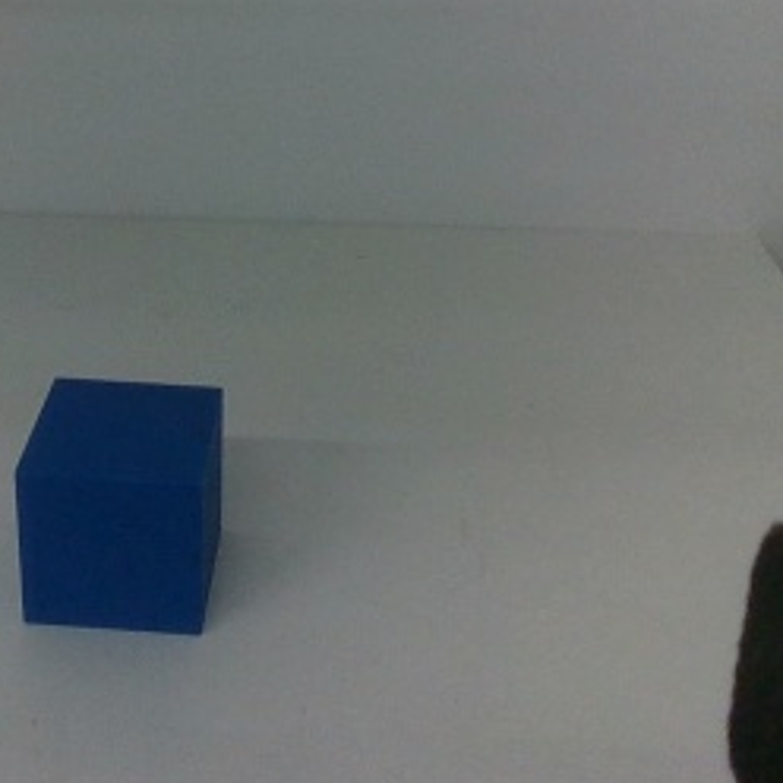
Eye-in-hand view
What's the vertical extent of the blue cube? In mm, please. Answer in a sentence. It stands 53 mm high.
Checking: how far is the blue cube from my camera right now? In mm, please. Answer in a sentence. It's roughly 372 mm from the lens.
